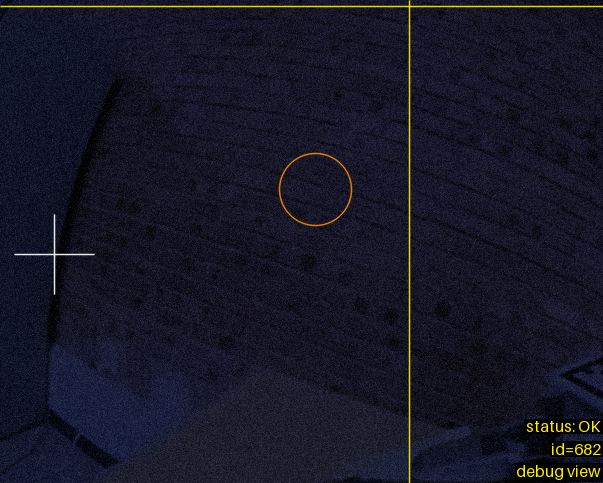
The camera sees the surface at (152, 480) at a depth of two hundred thirty-four millimetres.
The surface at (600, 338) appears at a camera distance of five hundred sixty-three millimetres.
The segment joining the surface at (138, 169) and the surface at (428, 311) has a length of one thousand ninety-four millimetres.
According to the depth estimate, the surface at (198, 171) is one thousand thirteen millimetres from the camera.
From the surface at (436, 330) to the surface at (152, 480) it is seven hundred five millimetres.
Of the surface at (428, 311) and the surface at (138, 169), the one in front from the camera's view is the surface at (428, 311).
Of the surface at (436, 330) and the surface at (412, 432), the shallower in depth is the surface at (412, 432).
